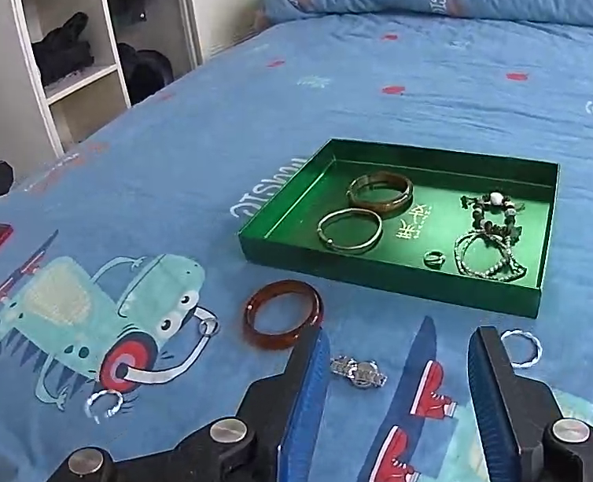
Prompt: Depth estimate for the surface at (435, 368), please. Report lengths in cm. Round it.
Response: 36 cm

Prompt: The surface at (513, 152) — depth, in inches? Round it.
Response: 24 in

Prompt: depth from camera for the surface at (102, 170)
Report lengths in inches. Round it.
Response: 32 in

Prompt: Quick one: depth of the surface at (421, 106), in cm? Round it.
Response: 77 cm

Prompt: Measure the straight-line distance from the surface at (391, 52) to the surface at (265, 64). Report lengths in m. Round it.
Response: 0.31 m

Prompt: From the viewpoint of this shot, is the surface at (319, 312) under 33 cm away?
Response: nope

